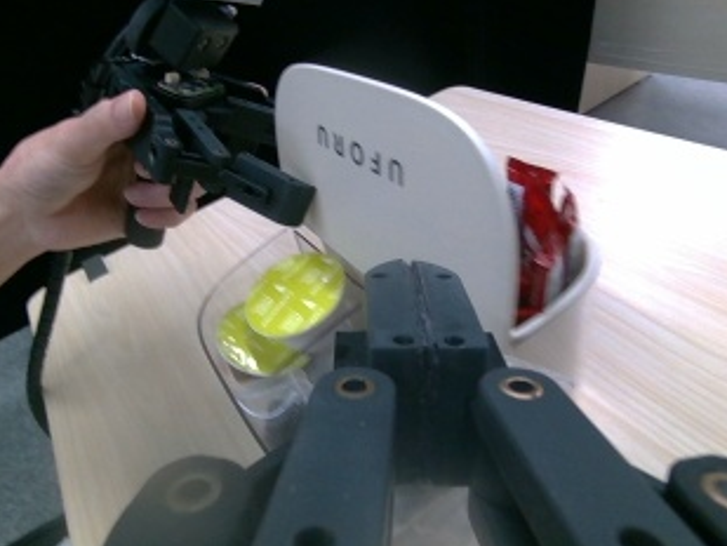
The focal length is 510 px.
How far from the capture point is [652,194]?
43.7cm

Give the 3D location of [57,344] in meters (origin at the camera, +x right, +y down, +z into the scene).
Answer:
(-0.271, 0.064, 0.451)

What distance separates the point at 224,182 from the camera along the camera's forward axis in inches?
9.48

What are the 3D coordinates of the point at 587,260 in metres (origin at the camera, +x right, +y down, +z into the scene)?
(0.085, -0.005, 0.195)

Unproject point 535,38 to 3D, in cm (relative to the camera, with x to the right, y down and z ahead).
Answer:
(46.5, -63.5, 137.8)

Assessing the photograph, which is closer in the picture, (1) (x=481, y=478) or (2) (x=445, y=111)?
(1) (x=481, y=478)

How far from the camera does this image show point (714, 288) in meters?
0.346

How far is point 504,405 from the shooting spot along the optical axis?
6.9 centimetres

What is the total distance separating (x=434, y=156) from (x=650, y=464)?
0.214 meters

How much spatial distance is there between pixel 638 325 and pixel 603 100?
6.034ft

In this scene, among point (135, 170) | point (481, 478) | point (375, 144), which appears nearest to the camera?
point (481, 478)

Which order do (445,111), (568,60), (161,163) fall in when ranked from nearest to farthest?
(445,111) → (161,163) → (568,60)

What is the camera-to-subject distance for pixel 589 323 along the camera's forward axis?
34.5 centimetres

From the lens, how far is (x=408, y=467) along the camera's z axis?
8.3 centimetres

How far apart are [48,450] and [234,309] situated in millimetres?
1268

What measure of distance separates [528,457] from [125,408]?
0.377 meters

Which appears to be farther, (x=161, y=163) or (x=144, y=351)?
(x=144, y=351)

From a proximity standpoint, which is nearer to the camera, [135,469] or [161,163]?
[161,163]

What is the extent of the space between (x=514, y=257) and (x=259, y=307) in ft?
0.471

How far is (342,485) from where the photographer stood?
0.054 metres

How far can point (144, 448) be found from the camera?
1.122 feet

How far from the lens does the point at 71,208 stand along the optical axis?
11.73 inches

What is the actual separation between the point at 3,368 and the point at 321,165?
170.8cm
